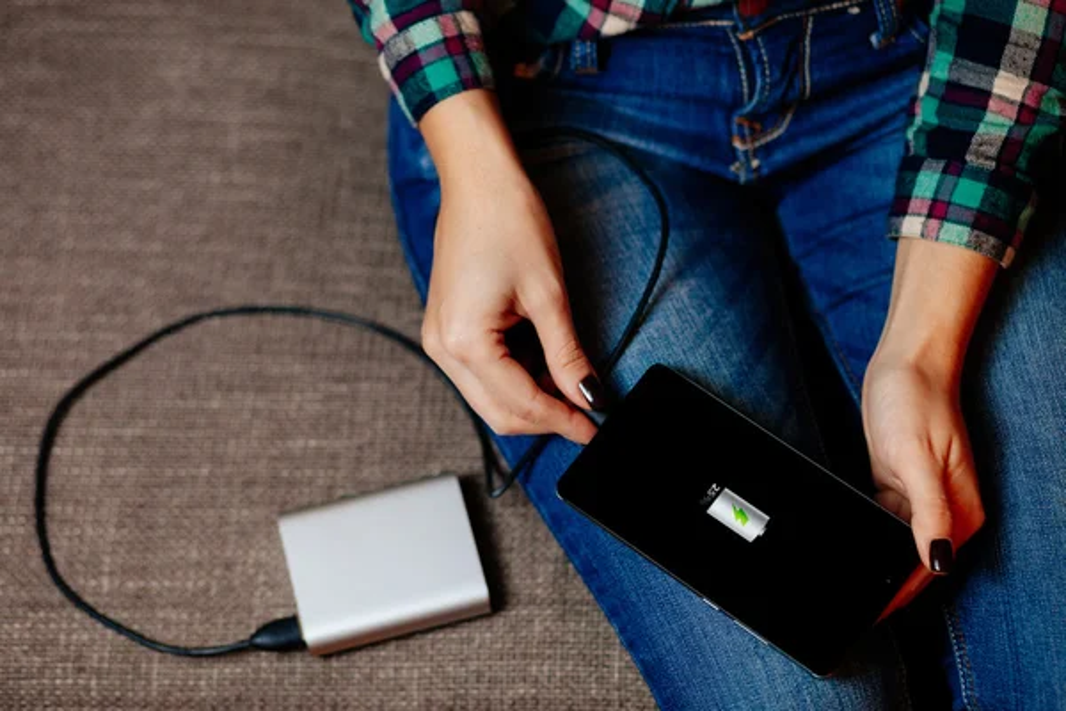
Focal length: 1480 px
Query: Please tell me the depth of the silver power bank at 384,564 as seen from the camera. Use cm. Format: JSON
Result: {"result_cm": 70.4}
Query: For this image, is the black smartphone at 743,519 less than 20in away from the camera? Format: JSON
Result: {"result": false}
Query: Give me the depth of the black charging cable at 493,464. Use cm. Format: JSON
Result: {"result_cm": 75.7}
